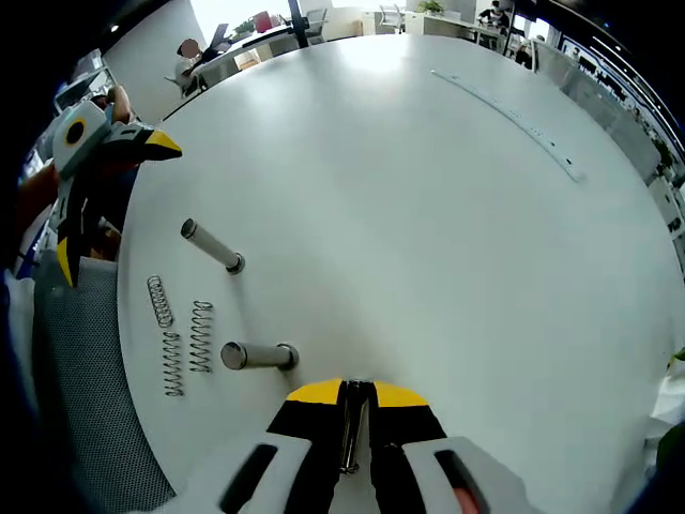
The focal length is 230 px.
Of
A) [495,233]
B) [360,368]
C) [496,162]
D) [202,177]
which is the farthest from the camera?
[202,177]

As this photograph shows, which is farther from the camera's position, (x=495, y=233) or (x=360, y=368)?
(x=495, y=233)

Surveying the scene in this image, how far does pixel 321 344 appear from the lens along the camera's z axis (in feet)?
0.43

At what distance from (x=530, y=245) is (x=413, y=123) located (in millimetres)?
167

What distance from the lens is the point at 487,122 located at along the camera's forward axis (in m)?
0.20

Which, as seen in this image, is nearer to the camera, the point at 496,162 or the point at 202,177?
the point at 496,162

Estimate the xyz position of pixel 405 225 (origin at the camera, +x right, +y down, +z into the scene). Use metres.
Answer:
(0.036, -0.035, 0.154)

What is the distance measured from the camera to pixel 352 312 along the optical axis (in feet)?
0.45

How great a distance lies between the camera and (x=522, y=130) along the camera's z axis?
192 mm

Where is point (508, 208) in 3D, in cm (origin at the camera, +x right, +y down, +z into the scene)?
(13.1, -5.6, 15.2)

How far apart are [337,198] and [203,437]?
21.8 centimetres

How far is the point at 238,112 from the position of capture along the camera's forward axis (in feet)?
0.83

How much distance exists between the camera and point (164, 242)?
17.7 cm

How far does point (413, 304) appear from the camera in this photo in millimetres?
135

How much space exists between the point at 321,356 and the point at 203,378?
0.10 meters

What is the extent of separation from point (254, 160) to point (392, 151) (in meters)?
0.14

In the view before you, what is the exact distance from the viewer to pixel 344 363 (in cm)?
12.7

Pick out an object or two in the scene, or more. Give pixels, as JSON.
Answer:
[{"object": "held pin", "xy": [350, 423]}]
